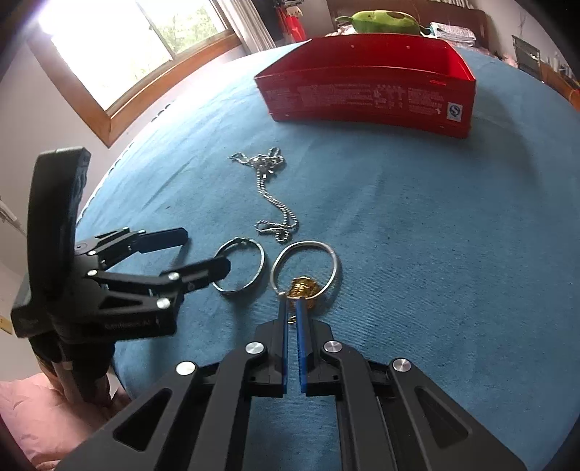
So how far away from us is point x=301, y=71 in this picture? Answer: Depth: 17.9 centimeters.
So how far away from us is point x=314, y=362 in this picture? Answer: Depth: 7.0 centimeters.
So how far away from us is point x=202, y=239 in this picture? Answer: Depth: 20.1 centimeters.
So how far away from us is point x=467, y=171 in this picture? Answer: Depth: 14.1 centimeters.
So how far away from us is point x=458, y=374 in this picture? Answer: Depth: 8.7 centimeters.
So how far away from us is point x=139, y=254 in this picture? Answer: Depth: 23.2 centimeters.
